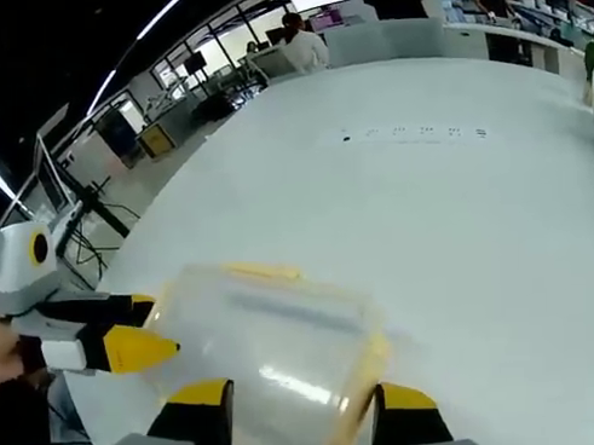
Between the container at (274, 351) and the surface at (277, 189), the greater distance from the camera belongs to the surface at (277, 189).
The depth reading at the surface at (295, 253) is 0.265 meters.
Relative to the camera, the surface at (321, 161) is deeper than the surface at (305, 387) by 0.226 meters.
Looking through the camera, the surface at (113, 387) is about 0.232 meters away.
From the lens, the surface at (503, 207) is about 0.198 meters away.
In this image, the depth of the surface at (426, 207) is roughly 0.239 meters.
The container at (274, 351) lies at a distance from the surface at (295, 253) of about 0.113 meters.
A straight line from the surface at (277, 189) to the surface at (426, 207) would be 0.207 meters long.
